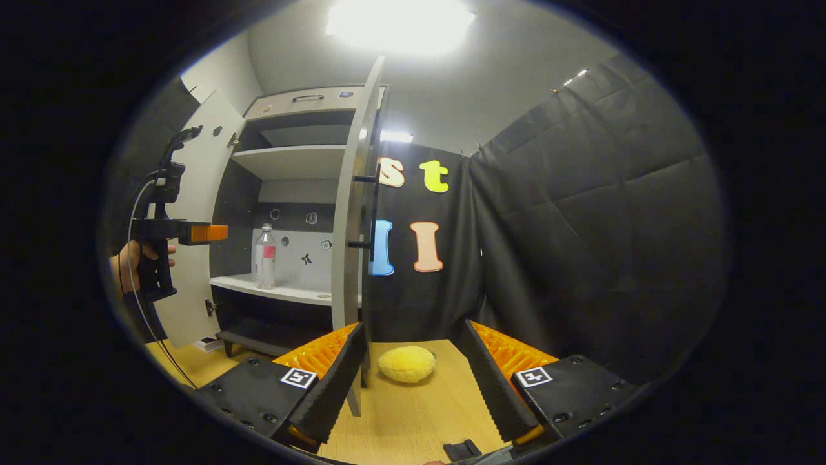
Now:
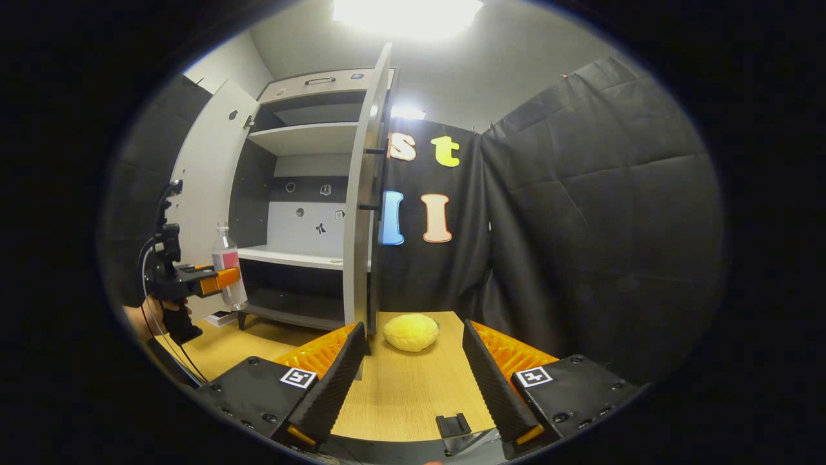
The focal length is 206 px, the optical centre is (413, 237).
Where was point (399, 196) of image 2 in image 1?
[388, 225]
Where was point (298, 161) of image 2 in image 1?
[283, 186]
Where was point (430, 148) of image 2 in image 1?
[418, 174]
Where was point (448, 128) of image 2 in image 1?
[436, 152]
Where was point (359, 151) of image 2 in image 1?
[348, 176]
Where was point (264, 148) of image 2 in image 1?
[248, 170]
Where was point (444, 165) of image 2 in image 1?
[433, 190]
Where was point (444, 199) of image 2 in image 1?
[434, 226]
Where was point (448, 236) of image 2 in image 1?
[439, 265]
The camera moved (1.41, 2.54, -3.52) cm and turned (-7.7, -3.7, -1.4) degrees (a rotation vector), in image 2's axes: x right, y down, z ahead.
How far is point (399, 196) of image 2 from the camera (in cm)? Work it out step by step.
Same point in image 1: (388, 225)
Lens distortion: small
With the camera's turn undone = (388, 225) rotated by (7.7, 3.7, 1.4) degrees = (402, 197)
Shift in x = 402 - 399 = 3 px, too small to triangulate
Estimated depth ~ 93.8 cm
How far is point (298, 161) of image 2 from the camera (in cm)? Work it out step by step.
Same point in image 1: (283, 186)
Lens distortion: too large to triangulate
Estimated depth ~ 77.1 cm
